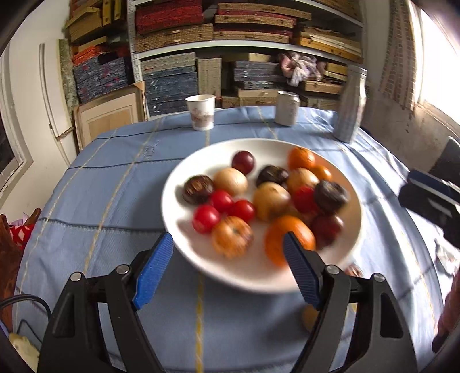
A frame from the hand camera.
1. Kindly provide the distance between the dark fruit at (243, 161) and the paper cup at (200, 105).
Best guess: 22.0 cm.
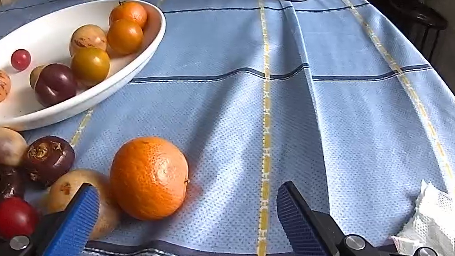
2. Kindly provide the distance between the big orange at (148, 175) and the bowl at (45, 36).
Best guess: 32.2 cm.
